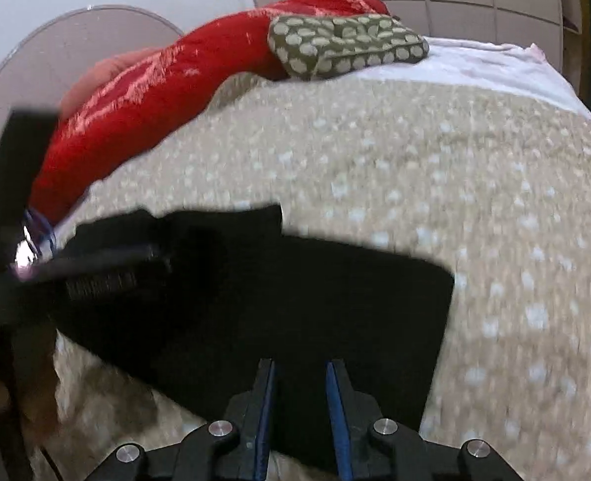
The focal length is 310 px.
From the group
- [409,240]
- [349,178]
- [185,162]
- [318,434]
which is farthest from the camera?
[185,162]

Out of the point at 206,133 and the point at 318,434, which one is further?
the point at 206,133

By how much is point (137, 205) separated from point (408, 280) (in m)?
0.356

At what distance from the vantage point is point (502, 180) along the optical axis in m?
0.249

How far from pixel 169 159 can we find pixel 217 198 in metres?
0.219

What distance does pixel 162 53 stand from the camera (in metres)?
0.674

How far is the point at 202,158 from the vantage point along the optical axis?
1.433ft

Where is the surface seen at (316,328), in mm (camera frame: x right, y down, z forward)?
(11, 47, 159)

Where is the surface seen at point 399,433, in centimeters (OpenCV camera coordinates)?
(2.8, 4.9, 6.6)

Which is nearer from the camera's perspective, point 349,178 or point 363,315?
point 363,315

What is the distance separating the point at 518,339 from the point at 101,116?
77.3 cm

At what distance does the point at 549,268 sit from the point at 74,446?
369 mm

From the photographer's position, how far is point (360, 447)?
6.4cm

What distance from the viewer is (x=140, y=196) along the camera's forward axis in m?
0.397

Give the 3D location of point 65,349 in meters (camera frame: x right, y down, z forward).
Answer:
(-0.212, 0.090, 0.210)

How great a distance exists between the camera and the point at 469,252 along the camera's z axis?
197 mm

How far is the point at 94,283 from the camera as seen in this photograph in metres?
0.143

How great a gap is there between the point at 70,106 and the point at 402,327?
4.297ft

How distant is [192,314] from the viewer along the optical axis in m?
0.180

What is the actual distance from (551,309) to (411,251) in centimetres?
11.0

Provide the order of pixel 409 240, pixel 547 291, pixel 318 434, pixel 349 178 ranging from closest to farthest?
pixel 318 434, pixel 547 291, pixel 409 240, pixel 349 178

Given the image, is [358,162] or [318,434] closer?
[318,434]

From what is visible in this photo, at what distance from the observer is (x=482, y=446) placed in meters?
0.056
